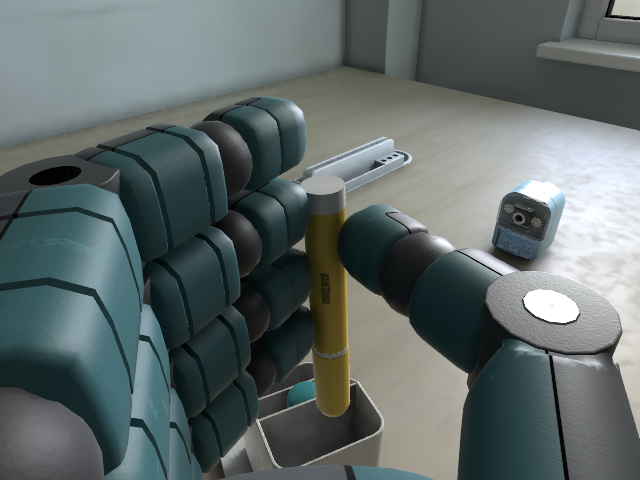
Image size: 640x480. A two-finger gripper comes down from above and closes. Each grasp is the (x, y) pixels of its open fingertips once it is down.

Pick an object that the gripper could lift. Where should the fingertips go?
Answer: [[493, 205], [569, 220]]

